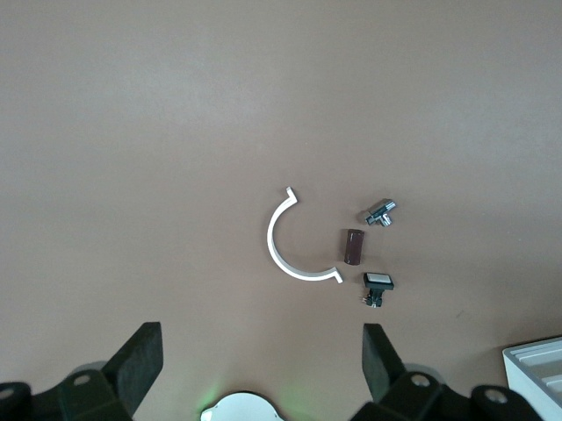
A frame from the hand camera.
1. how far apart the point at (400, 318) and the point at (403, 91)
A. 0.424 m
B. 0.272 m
A.
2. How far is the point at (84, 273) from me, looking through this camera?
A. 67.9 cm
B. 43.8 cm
A.
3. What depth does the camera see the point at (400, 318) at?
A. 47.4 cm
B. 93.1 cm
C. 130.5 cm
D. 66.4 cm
D.
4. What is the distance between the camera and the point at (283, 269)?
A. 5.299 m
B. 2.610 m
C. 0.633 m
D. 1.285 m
C.
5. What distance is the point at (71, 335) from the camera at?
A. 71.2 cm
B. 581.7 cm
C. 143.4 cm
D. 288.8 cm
A.
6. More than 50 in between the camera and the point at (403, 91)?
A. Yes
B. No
B.
